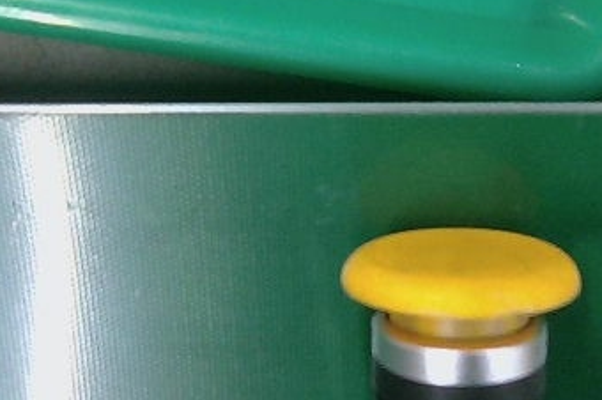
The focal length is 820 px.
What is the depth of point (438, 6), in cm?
21.1
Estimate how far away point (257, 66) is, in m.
0.19
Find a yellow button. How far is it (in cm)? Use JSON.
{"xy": [447, 284], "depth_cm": 13.4}
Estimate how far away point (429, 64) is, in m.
0.19
